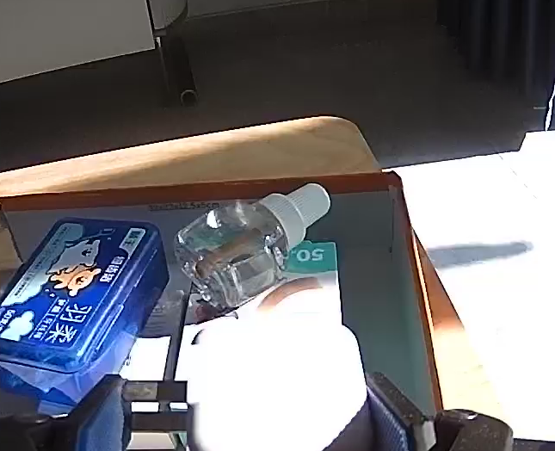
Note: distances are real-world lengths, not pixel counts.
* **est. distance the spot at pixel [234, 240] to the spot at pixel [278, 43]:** 1353 mm.
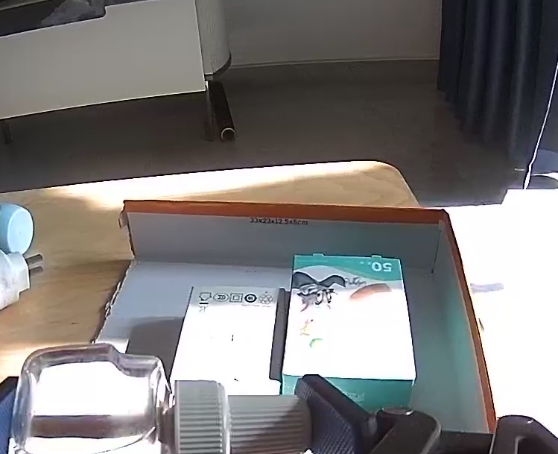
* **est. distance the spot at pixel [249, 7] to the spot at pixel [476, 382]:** 1448 mm.
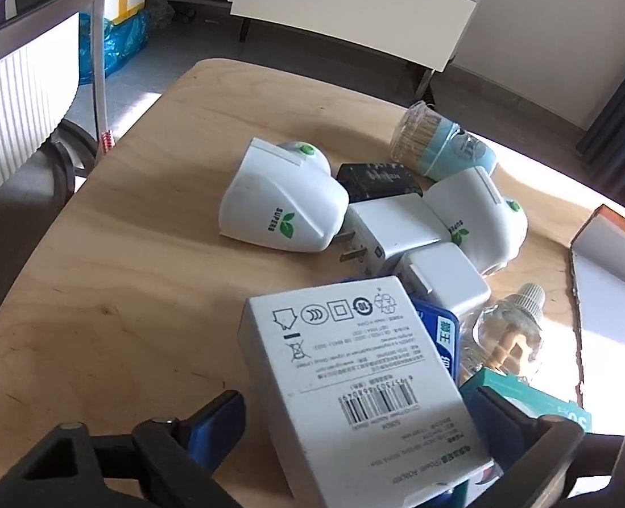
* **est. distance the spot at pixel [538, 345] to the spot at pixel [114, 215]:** 229 mm.
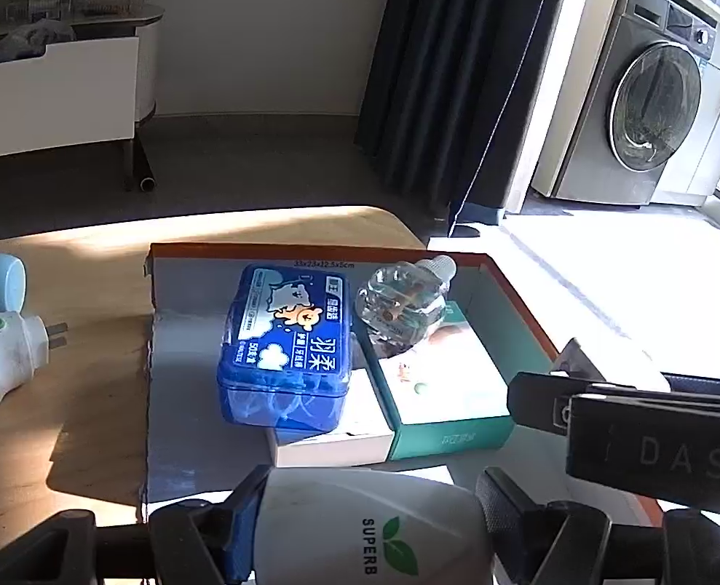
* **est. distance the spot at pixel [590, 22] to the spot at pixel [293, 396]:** 1578 mm.
